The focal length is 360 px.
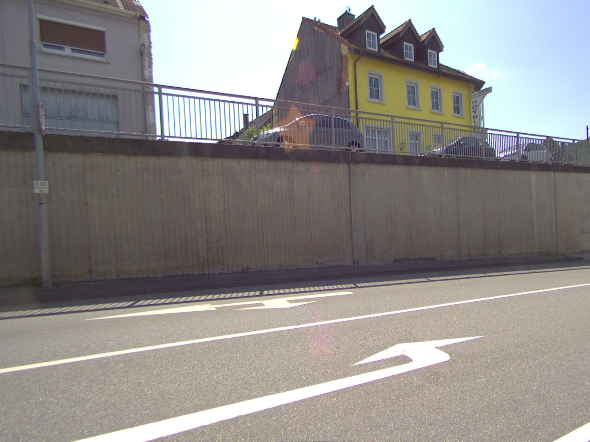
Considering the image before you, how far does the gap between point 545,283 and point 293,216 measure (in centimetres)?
674

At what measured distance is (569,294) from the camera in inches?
286

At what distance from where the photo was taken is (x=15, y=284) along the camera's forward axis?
24.7ft

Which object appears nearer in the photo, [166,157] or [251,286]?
[251,286]

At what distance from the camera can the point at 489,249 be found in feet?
47.6

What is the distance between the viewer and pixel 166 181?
29.2ft

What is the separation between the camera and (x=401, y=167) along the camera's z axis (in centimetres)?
1230

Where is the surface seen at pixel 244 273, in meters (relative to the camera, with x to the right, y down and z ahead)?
(-1.26, 1.28, 9.26)

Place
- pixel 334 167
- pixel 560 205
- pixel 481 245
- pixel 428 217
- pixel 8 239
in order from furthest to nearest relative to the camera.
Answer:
pixel 560 205 > pixel 481 245 > pixel 428 217 > pixel 334 167 > pixel 8 239

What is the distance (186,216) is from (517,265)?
36.9ft

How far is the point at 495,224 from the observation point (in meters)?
14.7

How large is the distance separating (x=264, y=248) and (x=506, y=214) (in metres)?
11.2

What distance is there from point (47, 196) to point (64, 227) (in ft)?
2.23

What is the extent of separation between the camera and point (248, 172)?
9.77m

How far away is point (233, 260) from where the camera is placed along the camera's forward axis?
960 centimetres

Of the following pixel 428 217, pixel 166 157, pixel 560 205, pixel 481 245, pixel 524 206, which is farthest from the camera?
pixel 560 205

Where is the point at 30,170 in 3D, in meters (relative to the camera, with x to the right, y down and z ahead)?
(-5.31, -0.98, 7.74)

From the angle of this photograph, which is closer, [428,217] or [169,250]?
[169,250]

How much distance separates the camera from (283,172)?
10292mm

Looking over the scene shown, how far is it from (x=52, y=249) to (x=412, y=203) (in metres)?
10.3

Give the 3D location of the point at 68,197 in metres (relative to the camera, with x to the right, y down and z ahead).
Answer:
(-4.75, -0.46, 8.03)

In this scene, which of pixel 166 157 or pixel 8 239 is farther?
pixel 166 157

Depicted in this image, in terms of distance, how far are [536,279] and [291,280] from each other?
6.52 m
